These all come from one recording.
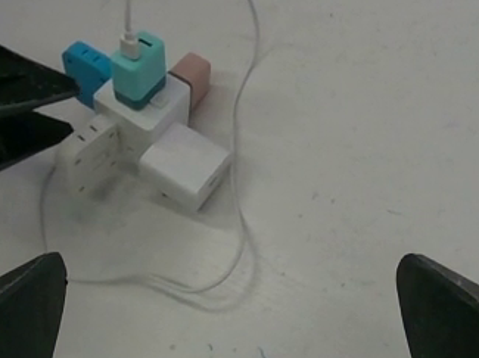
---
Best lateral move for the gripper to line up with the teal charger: left.
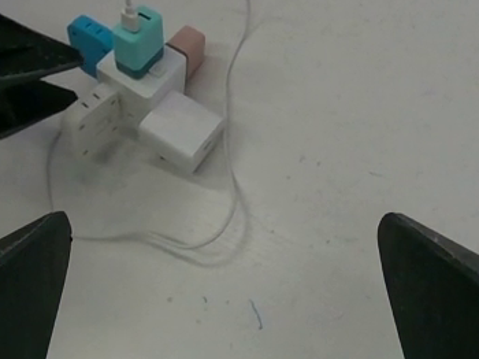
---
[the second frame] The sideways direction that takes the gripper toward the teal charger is left.
